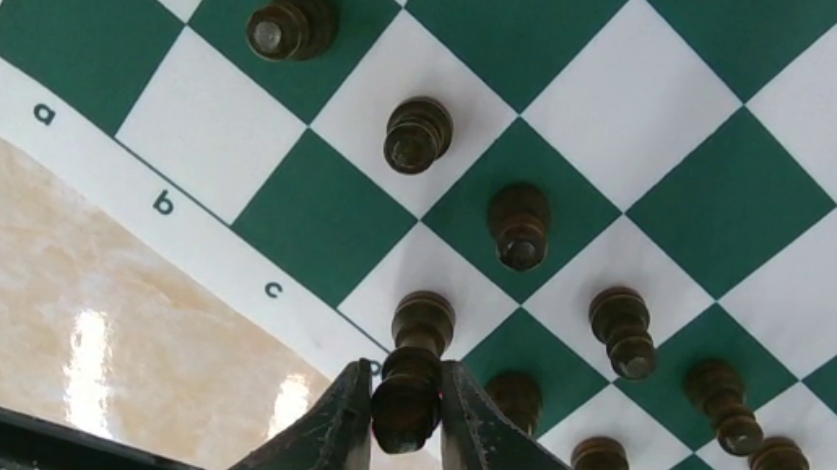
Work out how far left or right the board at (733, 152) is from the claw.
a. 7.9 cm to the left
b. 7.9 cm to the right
b
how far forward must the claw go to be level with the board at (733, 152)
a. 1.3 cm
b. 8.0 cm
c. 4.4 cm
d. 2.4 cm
c
